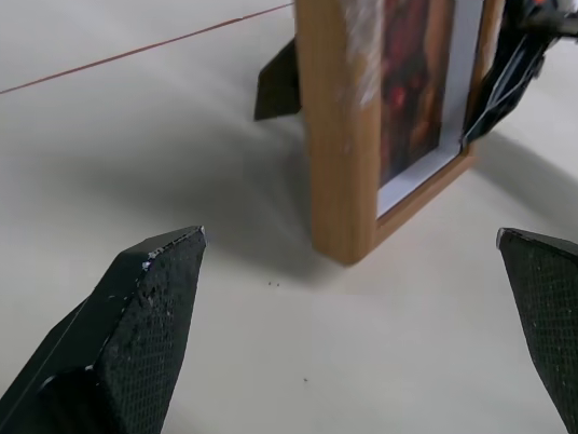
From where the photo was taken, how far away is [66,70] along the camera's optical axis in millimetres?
272

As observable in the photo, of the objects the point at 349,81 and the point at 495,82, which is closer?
the point at 349,81

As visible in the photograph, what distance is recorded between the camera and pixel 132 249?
0.08 metres

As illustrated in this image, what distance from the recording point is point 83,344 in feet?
0.20

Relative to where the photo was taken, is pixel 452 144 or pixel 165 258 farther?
pixel 452 144

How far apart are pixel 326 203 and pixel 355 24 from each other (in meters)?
0.07

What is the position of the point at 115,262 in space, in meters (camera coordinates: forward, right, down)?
(0.075, -0.030, 0.008)

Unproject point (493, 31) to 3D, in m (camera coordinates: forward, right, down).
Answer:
(0.201, 0.101, -0.092)

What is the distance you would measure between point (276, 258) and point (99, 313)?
142mm

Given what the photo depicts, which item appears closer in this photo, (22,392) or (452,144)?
(22,392)

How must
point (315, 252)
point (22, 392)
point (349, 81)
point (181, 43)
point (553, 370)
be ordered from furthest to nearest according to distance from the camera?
1. point (181, 43)
2. point (315, 252)
3. point (349, 81)
4. point (553, 370)
5. point (22, 392)

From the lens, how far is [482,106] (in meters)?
0.21

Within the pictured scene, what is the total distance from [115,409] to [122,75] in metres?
0.26

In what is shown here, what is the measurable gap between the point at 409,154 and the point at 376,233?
5.0 cm

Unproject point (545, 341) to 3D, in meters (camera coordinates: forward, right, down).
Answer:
(0.080, 0.050, 0.025)

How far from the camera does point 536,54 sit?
22.0 centimetres

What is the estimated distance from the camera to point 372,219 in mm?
180

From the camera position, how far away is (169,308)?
0.08m

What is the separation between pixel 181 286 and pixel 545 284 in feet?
0.24

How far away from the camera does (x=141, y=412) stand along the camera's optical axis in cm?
6.8

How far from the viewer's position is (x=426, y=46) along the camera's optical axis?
0.19 metres

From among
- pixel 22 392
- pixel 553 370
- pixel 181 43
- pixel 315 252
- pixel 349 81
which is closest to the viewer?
pixel 22 392
